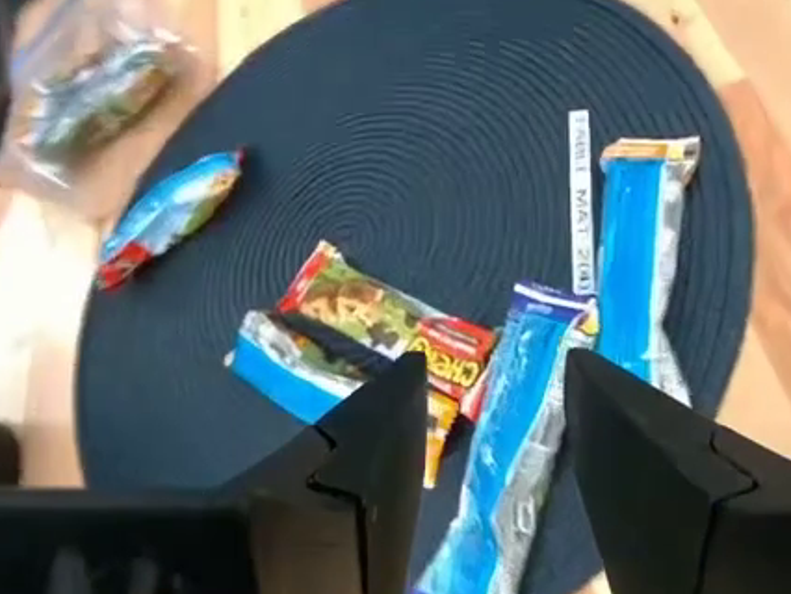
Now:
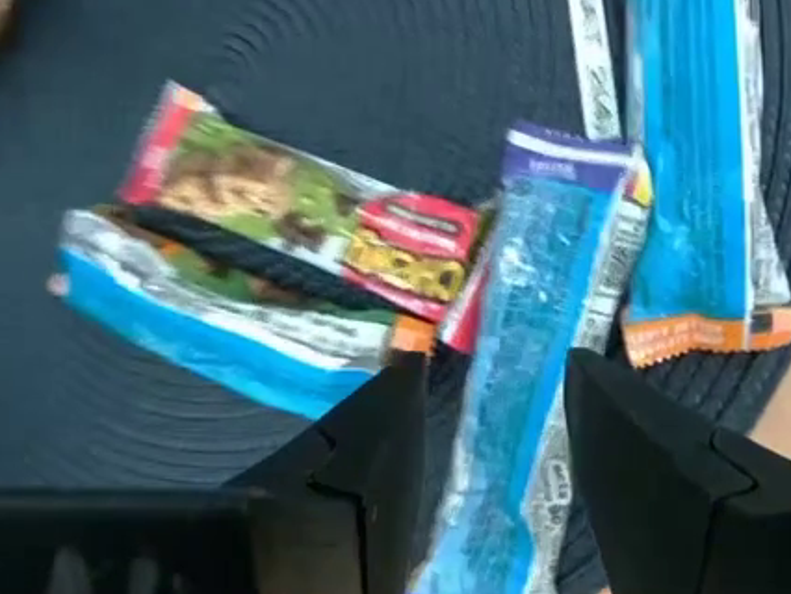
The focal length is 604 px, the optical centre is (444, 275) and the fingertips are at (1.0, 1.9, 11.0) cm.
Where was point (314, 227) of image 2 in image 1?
[391, 333]
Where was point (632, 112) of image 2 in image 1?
[597, 277]
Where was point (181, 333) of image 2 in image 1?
[297, 391]
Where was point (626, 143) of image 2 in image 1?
[587, 295]
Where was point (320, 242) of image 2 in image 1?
[393, 342]
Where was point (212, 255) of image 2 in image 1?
[326, 346]
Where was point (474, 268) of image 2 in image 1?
[486, 366]
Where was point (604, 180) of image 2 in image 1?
[566, 317]
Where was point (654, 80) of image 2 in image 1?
[609, 257]
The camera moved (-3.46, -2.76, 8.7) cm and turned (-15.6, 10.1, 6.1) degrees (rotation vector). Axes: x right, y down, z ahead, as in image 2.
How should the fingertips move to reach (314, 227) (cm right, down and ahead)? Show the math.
In image 1: (391, 333)
Lens distortion: small
Without the rotation = (391, 333) rotated by (15.6, -10.1, -6.1) degrees = (277, 178)
Shift in y = 178 - 227 = -49 px
Pixels from centre = 178 - 275 = -97 px
Depth = (focal length * move down - pixels from centre * move ahead) / shift = (604 * (-2.76) - (-97) * 8.7) / (-49) = (-1667.04 - (-843.9)) / (-49) = -823.14 / (-49) = 16.8 cm
Right of the camera = (x - centre x) * depth / focal length = (314 - 444) * 16.8 / 604 = -3.6 cm
Down from the camera = (y - centre y) * depth / focal length = (227 - 275) * 16.8 / 604 = -1.3 cm
From the fingertips = (right, down, depth) - fingertips = (-3.6, -1.3, 16.8) - (1.0, 1.9, 11.0) = (-4.6, -3.2, 5.8) cm
Would closing now pinch that exact spot? no
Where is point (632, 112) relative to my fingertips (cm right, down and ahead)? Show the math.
In image 1: (597, 277)
Lens distortion: small
Without the rotation = (597, 277) rotated by (15.6, -10.1, -6.1) degrees = (481, 100)
Shift in x = 481 - 632 = -151 px
Pixels from centre = 481 - 444 = 37 px
Depth = (focal length * move right - pixels from centre * move ahead) / shift = (604 * (-3.46) - 37 * 8.7) / (-151) = (-2089.84 - 321.9) / (-151) = -2411.74 / (-151) = 16.0 cm
Right of the camera = (x - centre x) * depth / focal length = (632 - 444) * 16.0 / 604 = 5.0 cm
Down from the camera = (y - centre y) * depth / focal length = (112 - 275) * 16.0 / 604 = -4.3 cm
From the fingertips = (right, down, depth) - fingertips = (5.0, -4.3, 16.0) - (1.0, 1.9, 11.0) = (4.0, -6.2, 5.0) cm
Would closing now pinch that exact spot? no
